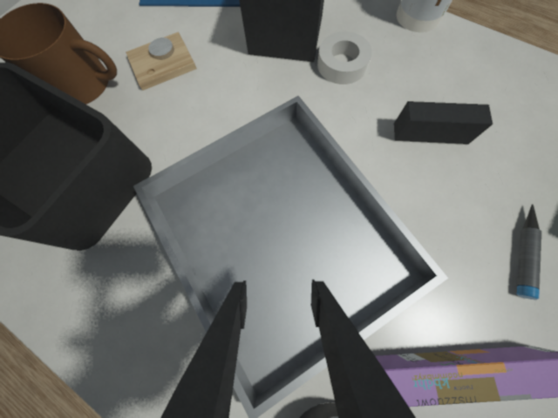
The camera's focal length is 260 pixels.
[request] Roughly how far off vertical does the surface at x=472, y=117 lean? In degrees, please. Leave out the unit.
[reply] 90
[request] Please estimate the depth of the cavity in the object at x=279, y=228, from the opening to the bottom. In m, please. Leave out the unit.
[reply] 0.025
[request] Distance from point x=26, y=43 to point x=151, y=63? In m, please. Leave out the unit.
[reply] 0.127
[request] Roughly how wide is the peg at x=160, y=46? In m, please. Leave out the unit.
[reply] 0.029
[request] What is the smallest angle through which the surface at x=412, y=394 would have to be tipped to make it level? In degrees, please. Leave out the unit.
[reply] 0
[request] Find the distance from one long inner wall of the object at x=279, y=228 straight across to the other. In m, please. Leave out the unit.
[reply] 0.174
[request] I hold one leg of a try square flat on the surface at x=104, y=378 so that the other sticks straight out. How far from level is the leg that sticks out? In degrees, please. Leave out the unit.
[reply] 90
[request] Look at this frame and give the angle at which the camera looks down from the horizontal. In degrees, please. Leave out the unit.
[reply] 72
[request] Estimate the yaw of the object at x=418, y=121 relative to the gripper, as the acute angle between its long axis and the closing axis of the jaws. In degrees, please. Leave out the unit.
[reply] 5
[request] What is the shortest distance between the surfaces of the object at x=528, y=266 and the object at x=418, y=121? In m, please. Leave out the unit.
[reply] 0.080
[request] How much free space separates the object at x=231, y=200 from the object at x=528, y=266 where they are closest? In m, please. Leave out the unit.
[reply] 0.072
